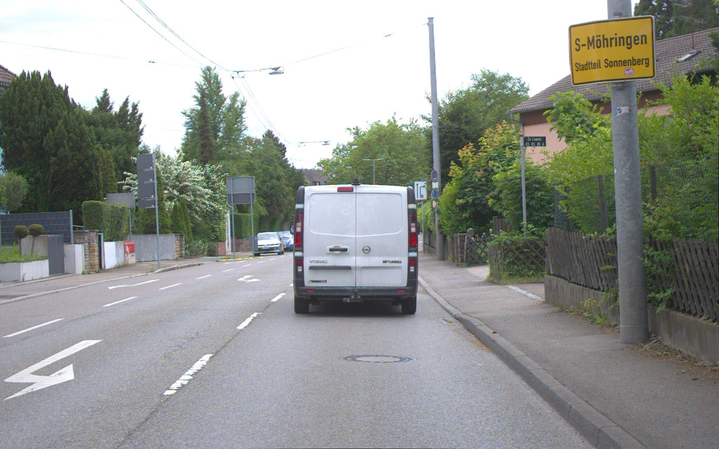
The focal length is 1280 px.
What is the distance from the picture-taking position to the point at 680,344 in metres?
11.8

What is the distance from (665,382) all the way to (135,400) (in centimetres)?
418

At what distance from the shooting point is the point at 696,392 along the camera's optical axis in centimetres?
942

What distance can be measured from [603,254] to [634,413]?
680 centimetres

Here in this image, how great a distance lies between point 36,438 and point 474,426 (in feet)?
9.91

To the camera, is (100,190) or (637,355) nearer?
(637,355)

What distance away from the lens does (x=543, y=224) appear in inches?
1046

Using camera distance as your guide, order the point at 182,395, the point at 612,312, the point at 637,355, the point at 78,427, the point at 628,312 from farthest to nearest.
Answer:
the point at 612,312 > the point at 628,312 > the point at 637,355 > the point at 182,395 > the point at 78,427

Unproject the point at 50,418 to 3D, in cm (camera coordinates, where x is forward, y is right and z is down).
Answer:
(941, -225, 145)

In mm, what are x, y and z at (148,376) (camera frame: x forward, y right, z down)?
(11673, -1902, 1419)

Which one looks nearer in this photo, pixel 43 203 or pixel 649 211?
pixel 649 211

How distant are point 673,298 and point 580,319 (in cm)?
403

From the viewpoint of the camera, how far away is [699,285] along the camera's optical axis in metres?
11.4

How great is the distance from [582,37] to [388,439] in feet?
18.4

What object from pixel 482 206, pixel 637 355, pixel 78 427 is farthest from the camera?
pixel 482 206

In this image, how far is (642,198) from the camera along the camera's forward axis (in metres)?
15.5

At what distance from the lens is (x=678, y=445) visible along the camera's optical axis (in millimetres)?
7527

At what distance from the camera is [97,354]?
13.8 meters

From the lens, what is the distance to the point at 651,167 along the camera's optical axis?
51.5ft

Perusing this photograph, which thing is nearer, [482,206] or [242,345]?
[242,345]

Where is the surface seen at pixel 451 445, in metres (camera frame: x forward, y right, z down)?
(8.28, 0.61, 1.45)

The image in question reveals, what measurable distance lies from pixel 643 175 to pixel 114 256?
31.7 meters

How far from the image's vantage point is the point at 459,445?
8.18m
